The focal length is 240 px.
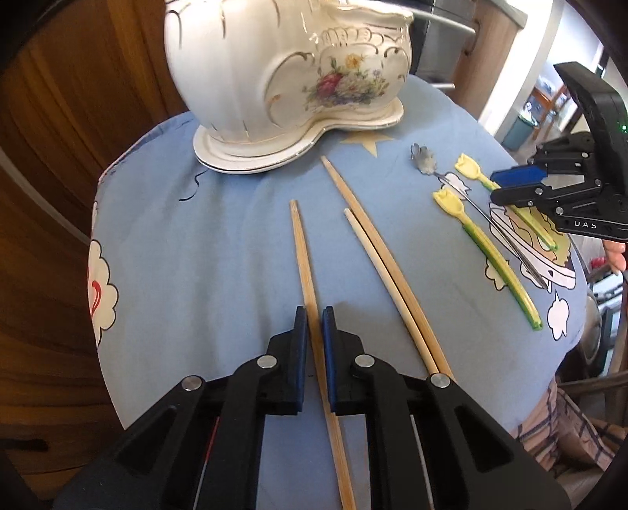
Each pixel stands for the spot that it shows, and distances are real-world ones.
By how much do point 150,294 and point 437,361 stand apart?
0.573 feet

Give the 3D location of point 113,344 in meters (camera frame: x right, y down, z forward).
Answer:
(-0.131, 0.058, 0.112)

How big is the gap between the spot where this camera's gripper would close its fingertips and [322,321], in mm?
12

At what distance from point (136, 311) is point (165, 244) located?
0.048 metres

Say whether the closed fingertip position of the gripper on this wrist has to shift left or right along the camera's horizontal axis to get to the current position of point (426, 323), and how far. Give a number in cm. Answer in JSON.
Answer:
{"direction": "right", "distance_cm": 6.6}

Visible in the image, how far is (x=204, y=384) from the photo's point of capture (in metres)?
0.065

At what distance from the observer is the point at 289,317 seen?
12.6 centimetres

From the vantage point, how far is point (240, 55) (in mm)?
77

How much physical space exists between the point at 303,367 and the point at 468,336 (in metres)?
0.108

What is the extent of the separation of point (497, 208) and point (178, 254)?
253 millimetres

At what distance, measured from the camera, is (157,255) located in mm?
134

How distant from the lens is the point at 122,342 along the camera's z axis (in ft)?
0.371

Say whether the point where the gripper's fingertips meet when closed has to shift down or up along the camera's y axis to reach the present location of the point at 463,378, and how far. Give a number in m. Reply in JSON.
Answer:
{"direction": "down", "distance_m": 0.038}

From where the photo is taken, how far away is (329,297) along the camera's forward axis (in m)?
0.131

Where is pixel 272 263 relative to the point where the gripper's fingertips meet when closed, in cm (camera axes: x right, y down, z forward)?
(-2.2, -3.1, 0.8)

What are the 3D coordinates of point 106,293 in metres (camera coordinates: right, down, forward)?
(-0.146, 0.026, 0.125)

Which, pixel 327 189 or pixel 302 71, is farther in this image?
pixel 327 189

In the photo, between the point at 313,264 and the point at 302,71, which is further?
the point at 313,264

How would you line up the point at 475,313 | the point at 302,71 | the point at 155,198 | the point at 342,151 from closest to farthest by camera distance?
the point at 302,71, the point at 475,313, the point at 155,198, the point at 342,151

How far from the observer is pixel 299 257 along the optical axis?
0.140m

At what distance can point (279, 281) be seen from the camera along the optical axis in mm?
134

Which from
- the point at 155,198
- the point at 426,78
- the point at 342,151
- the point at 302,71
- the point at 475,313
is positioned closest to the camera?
the point at 302,71

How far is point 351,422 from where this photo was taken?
4.05 inches

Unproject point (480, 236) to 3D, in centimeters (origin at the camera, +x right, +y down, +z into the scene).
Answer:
(12.4, -1.5, 14.5)

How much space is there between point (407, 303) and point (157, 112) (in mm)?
409

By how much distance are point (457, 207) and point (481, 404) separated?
0.460ft

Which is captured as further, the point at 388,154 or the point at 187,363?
the point at 388,154
